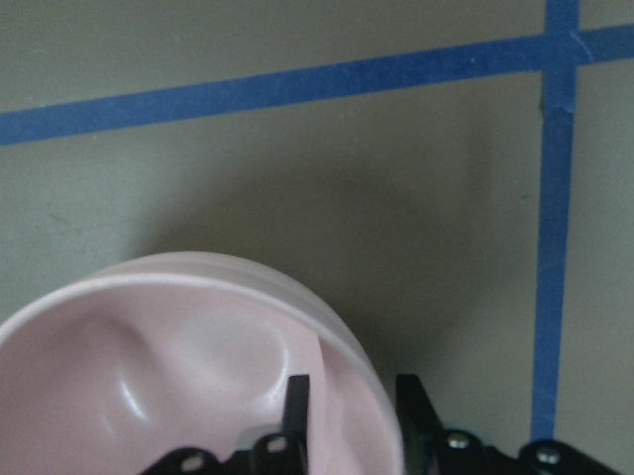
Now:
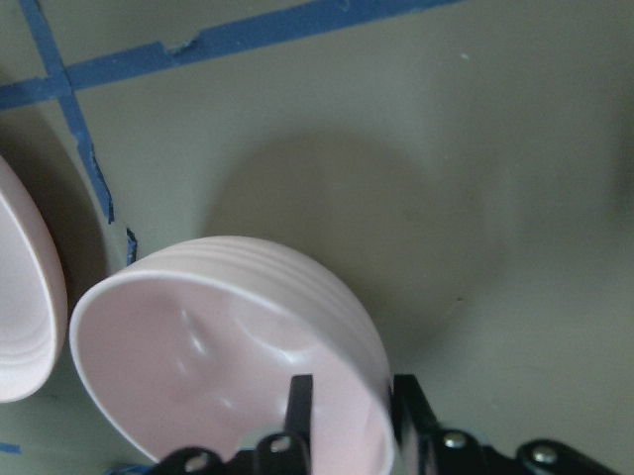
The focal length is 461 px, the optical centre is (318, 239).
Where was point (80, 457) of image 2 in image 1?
out of view
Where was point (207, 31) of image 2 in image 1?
out of view
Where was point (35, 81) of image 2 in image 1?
out of view
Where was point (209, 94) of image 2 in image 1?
out of view
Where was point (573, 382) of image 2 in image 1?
out of view
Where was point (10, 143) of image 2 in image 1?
out of view
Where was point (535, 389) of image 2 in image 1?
out of view
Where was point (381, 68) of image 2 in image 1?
out of view
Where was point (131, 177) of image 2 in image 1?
out of view
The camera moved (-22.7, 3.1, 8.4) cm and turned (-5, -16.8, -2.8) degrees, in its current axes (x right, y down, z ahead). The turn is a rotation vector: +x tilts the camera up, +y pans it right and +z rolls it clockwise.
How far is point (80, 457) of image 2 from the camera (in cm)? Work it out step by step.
In image 1: out of view, so can't triangulate
Depth by eye ≈ 32.0 cm
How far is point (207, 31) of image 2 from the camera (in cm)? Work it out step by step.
In image 1: out of view, so can't triangulate
Depth by eye ≈ 16.2 cm
